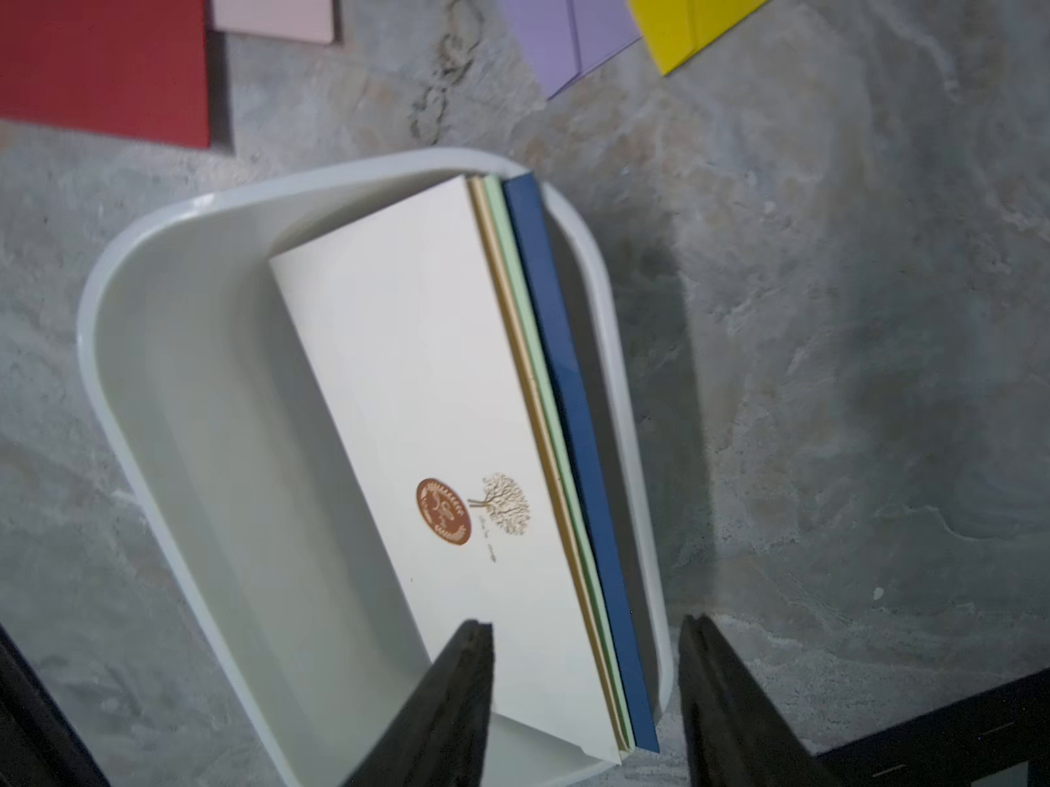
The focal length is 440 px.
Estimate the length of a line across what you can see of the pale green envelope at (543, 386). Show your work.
Actual size ~ 20.8 cm
Edge pixels: (490, 175), (633, 739)
Size in the image = sqrt((633 - 490)**2 + (739 - 175)**2) = 582 px
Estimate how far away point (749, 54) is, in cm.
19.3
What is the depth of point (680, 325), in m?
0.223
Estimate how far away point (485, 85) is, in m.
0.183
